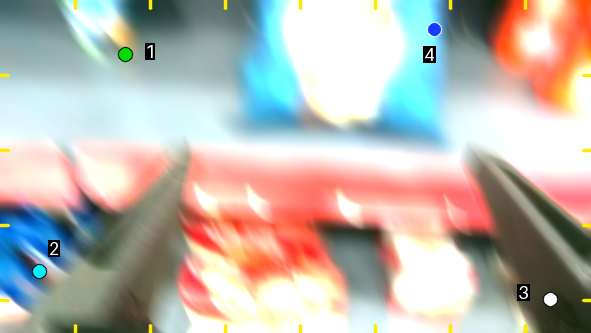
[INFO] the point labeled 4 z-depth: 0.276 m
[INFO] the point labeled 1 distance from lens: 0.431 m
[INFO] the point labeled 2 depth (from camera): 0.687 m
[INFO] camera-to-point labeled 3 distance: 0.077 m
